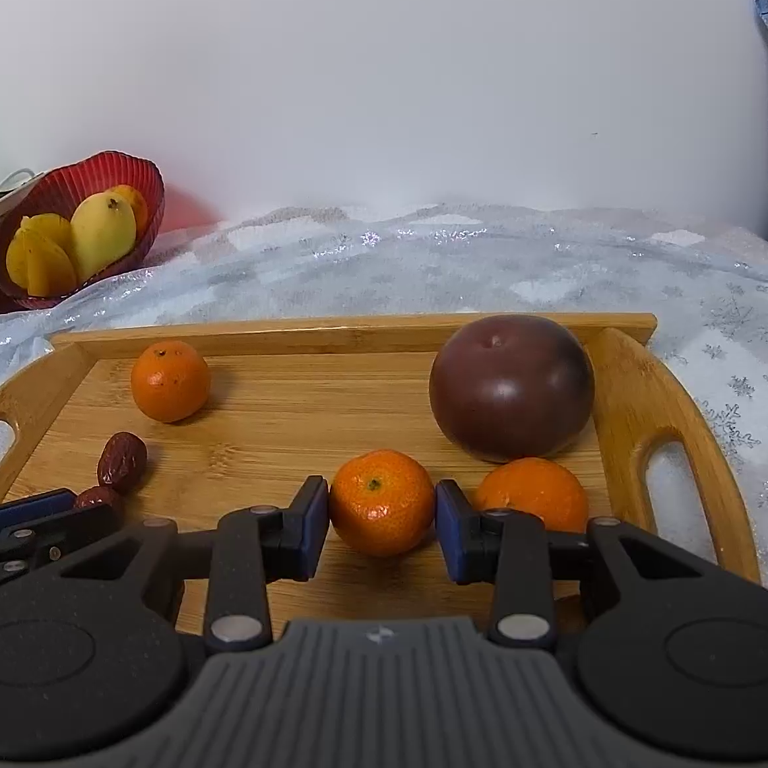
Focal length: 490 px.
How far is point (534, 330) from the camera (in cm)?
18.0
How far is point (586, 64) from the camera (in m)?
0.412
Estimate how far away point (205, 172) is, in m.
0.548
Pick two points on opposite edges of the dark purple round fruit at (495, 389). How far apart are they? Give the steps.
Real size ~ 6.4 cm
Opposite edges: (429, 398), (593, 376)
Size in pixels = sqrt((593 - 429)**2 + (398 - 376)**2) = 165 px
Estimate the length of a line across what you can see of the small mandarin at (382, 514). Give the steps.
Real size ~ 3.3 cm
Opposite edges: (382, 448), (382, 557)
Size in pixels = 557 - 448 = 109 px
